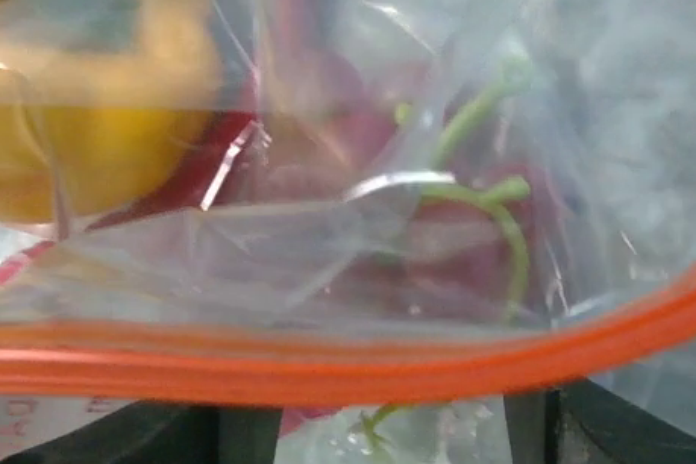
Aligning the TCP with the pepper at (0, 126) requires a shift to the left.
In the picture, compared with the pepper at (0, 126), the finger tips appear lower.
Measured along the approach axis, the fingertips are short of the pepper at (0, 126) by 2 cm.
